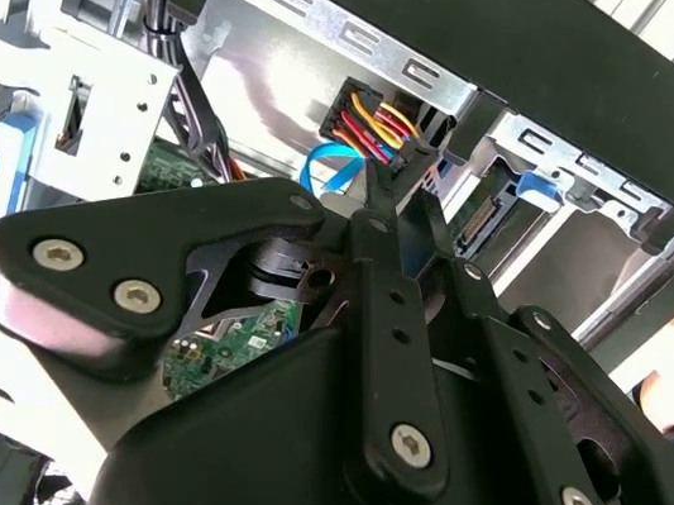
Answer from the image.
Query: How far does the camera sit from the surface at column 653, row 401 (inches)? Digits only.
Result: 20.5
Query: Find the distance between the surface at column 646, row 94 and the camera. In inches, please. Digits only.
Result: 6.0
Query: Could you estimate how far the surface at column 439, row 244 is from the camera (inches)? Digits only.
Result: 5.4
Query: how far is it the surface at column 431, row 222 to the surface at column 516, row 399
In inches, please. Digits only.
Result: 2.9
Query: Give the depth of the surface at column 431, row 222 relative to the camera. In inches, please. Digits only.
Result: 5.9
Query: please estimate depth for the surface at column 18, row 57
In inches, please. Digits only.
Result: 5.9
Query: Work out how far the surface at column 591, row 27 is from the surface at column 18, row 57. In inches, please. Digits only.
Result: 6.7
